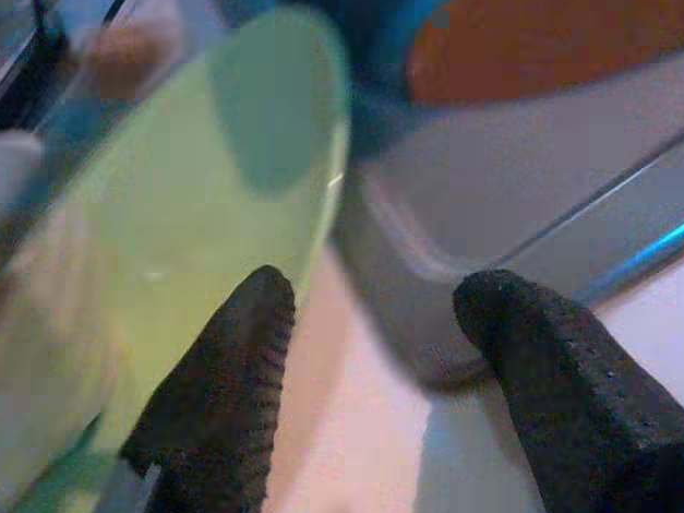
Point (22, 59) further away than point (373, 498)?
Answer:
yep
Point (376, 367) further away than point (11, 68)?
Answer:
nope
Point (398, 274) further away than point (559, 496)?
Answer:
yep
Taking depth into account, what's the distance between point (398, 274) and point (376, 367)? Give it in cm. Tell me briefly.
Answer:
A string stretched from point (398, 274) to point (376, 367) would measure 2.5 cm.
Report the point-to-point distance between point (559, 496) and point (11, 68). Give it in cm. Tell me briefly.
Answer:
A straight line from point (559, 496) to point (11, 68) would be 50.7 cm long.
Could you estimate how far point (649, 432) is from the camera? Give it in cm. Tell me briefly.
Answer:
Seen from the camera, point (649, 432) lies at a depth of 5.4 cm.
